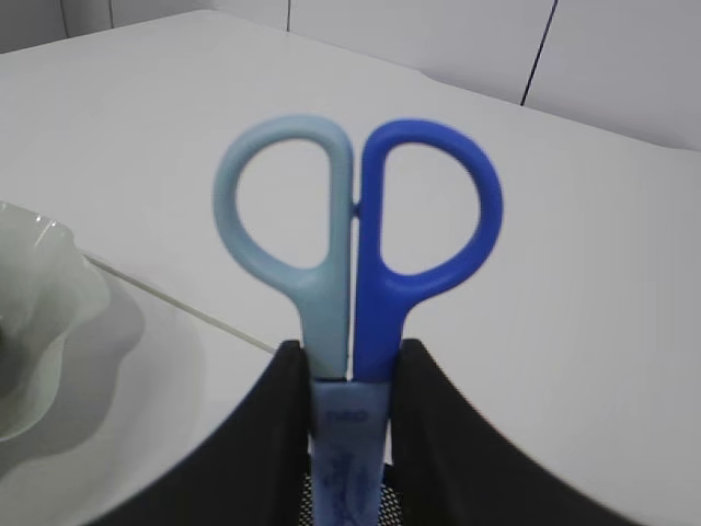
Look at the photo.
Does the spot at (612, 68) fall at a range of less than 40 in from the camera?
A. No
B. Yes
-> B.
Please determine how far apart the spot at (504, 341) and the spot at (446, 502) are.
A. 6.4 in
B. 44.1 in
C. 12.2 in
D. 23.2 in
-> C.
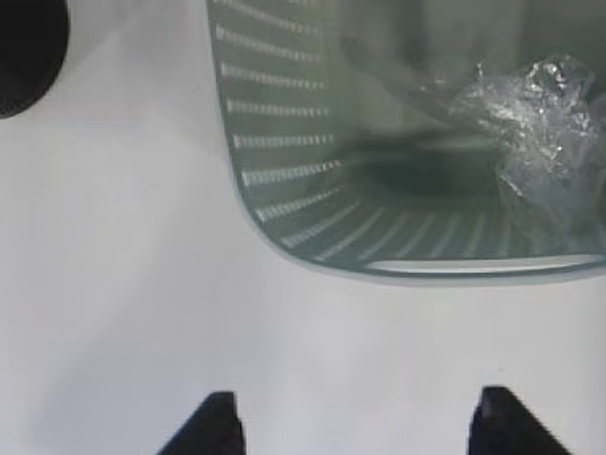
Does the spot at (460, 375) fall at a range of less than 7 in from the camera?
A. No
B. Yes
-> A.
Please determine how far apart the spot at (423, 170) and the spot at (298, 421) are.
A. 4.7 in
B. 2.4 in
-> A.
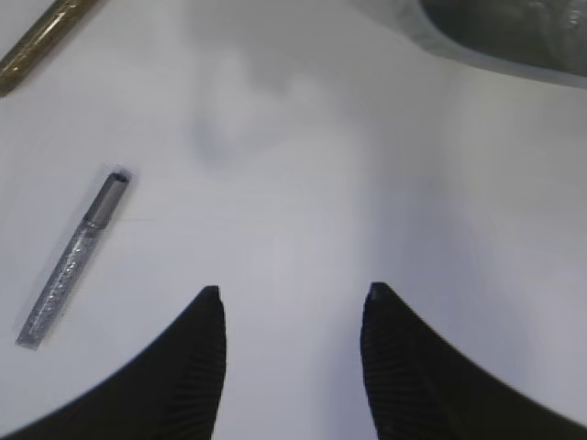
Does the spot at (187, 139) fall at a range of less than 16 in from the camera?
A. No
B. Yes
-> B.
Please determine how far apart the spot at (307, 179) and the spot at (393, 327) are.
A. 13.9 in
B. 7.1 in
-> B.
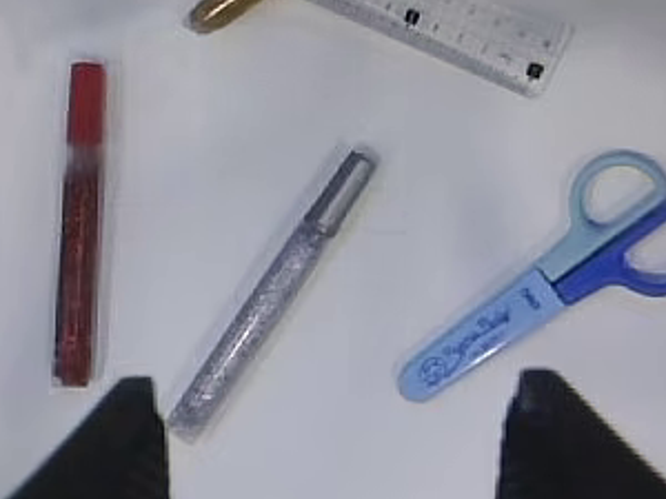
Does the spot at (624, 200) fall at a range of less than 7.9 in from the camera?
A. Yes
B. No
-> B.
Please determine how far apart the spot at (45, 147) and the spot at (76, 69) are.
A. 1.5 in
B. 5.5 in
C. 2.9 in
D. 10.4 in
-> A.
